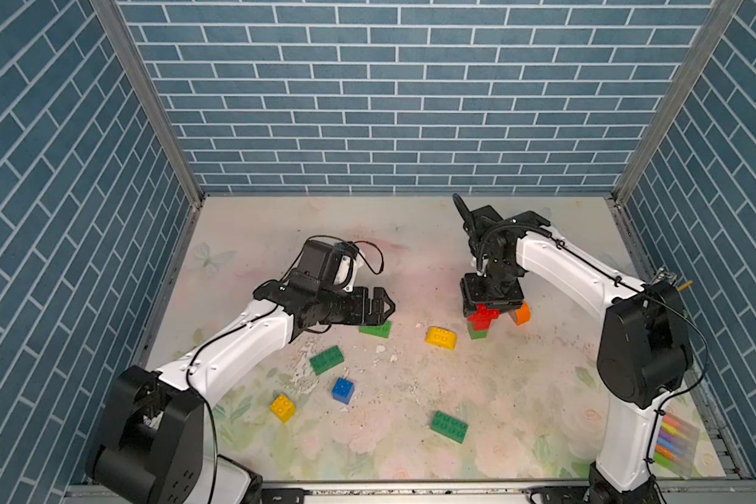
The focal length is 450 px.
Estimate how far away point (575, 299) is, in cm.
60.0
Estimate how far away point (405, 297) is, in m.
1.03
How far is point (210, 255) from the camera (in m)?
1.11
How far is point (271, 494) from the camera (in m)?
0.77
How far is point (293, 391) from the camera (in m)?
0.89
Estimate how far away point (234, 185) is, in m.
1.26
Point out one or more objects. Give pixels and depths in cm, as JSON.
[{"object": "yellow rounded lego brick", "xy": [436, 335], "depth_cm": 95.0}, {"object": "small yellow lego brick", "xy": [285, 409], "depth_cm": 83.3}, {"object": "small blue lego brick", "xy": [343, 390], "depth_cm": 85.6}]
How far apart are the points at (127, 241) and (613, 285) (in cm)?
93.6
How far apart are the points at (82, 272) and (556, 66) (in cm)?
103.4
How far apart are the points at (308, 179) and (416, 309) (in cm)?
48.9
